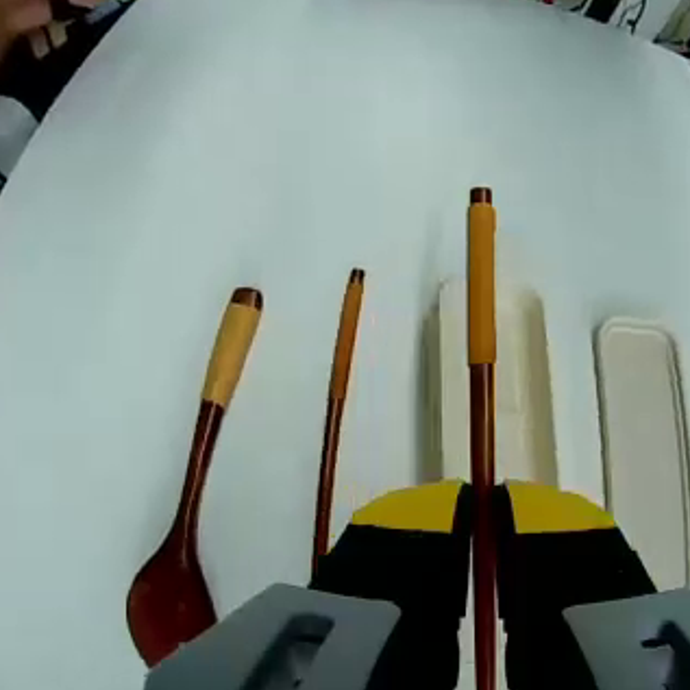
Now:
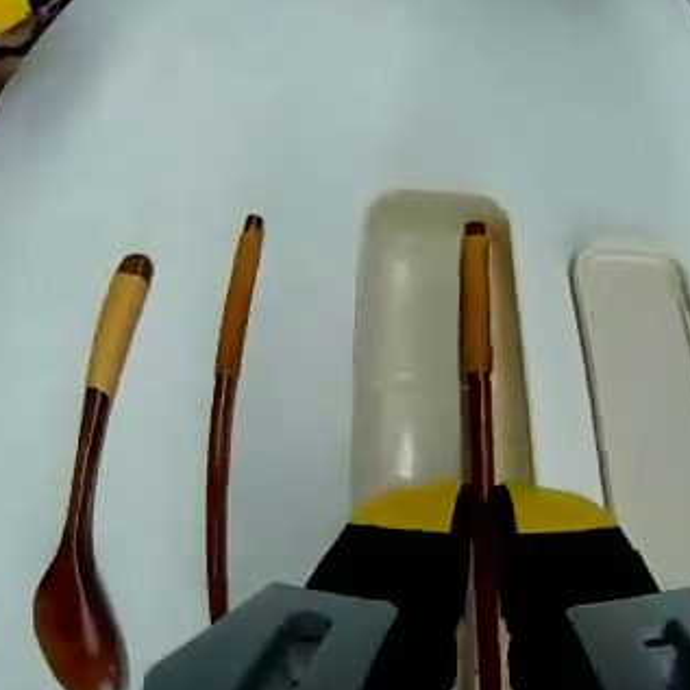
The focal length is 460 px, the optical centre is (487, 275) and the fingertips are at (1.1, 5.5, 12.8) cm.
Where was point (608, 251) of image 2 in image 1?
[621, 324]
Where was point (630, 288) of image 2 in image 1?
[636, 356]
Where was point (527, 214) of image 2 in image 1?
[559, 287]
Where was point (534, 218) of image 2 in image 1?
[564, 291]
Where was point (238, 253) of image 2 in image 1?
[345, 301]
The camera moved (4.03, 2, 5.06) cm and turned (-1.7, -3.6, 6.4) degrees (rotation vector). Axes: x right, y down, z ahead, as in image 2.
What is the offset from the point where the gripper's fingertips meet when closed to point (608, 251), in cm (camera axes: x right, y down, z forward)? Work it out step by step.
Match in image 1: (621, 324)
Lens distortion: small
With the camera's turn undone = (621, 324) rotated by (1.7, 3.6, -6.4) degrees = (657, 294)
Shift in x = 657 − 608 = 49 px
Pixels from centre = 657 − 487 = 170 px
Depth = (focal length × move right − pixels from centre × move ahead) / shift = (460 × 4.03 − 170 × 5.06) / 49 = (1853.8 − 860.2) / 49 = 993.6 / 49 = 20.3 cm
Right of the camera = (x − centre x) × depth / focal length = (608 − 487) × 20.3 / 460 = 5.3 cm
Down from the camera = (y − centre y) × depth / focal length = (251 − 275) × 20.3 / 460 = -1.1 cm
From the fingertips = (right, down, depth) − fingertips = (5.3, -1.1, 20.3) − (1.1, 5.5, 12.8) = (4.2, -6.6, 7.5) cm
If I closed now, would that point be between the fingertips? no
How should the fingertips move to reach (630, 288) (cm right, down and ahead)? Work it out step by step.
Match in image 1: (636, 356)
Lens distortion: too large to triangulate
Depth ≈ 18.8 cm
Right of the camera ≈ 6.0 cm
Down from the camera ≈ 0.5 cm
From the fingertips = (right, down, depth) − fingertips = (6.0, 0.5, 18.8) − (1.1, 5.5, 12.8) = (4.9, -5.0, 6.0) cm
If I closed now, would that point be between the fingertips? no
